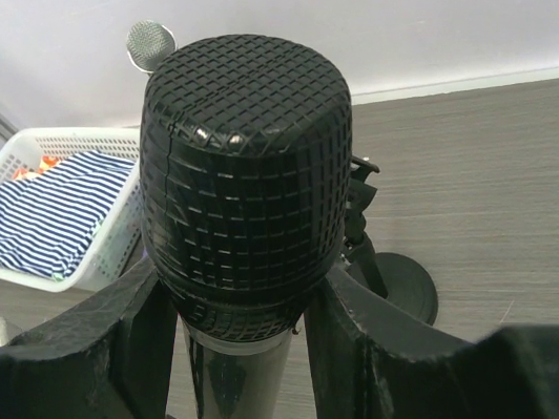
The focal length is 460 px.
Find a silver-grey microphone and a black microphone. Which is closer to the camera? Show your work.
Silver-grey microphone: at (149, 39), depth ≈ 43.1 cm
Black microphone: at (245, 142), depth ≈ 6.7 cm
Comparison: 6.7 < 43.1
Closer: black microphone
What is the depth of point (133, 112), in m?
0.869
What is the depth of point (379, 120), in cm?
65.3
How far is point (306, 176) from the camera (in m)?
0.073
